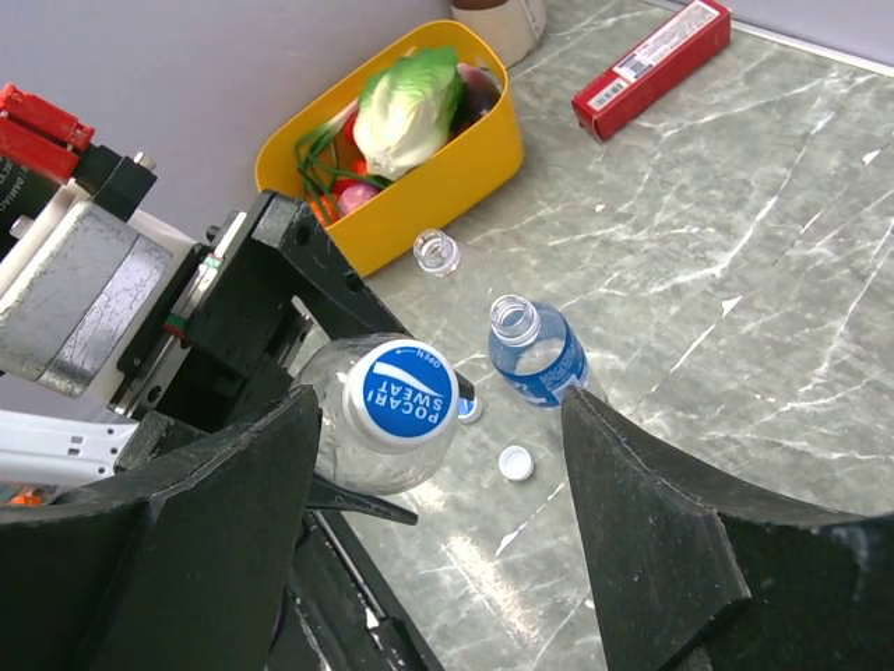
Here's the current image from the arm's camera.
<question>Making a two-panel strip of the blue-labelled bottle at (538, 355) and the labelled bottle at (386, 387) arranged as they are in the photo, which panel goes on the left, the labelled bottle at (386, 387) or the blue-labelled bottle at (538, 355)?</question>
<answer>The labelled bottle</answer>
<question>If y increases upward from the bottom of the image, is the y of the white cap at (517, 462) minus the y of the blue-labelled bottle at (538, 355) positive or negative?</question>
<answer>Negative</answer>
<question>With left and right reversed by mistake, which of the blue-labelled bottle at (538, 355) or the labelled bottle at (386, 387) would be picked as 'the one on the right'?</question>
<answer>The labelled bottle</answer>
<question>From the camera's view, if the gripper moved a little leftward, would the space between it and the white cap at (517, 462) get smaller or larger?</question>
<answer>Larger</answer>
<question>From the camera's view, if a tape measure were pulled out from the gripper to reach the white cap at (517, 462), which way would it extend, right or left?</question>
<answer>Right</answer>
